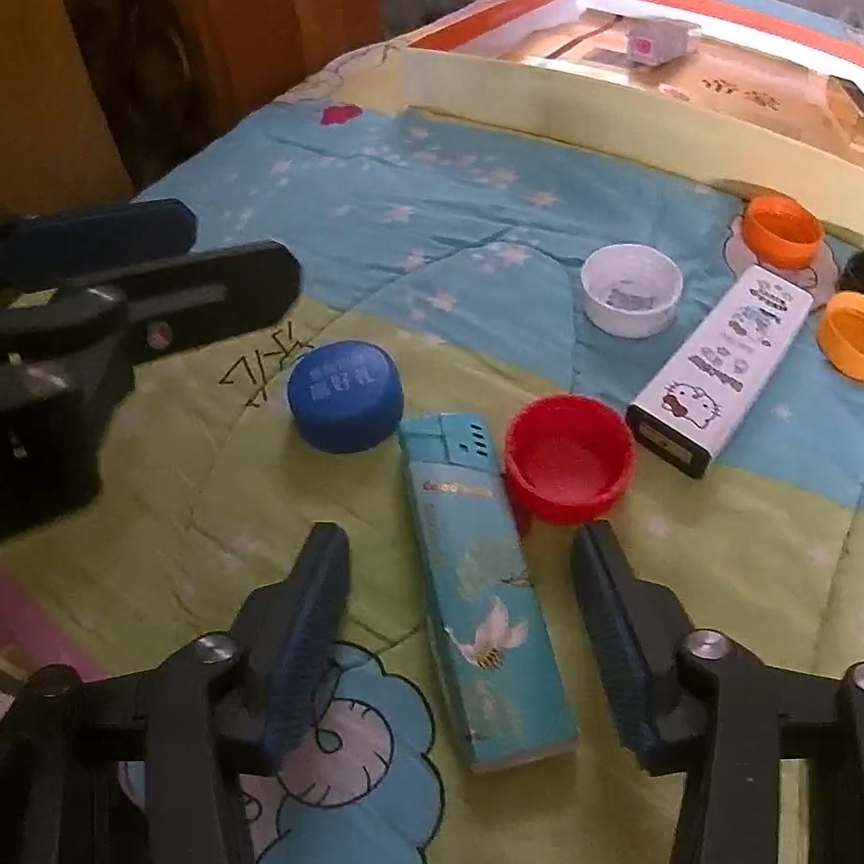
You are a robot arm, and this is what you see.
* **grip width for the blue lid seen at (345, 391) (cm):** 2.9
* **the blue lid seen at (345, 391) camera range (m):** 0.140
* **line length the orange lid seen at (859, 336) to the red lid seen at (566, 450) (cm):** 10.8
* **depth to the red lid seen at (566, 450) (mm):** 136
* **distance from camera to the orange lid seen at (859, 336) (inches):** 6.0
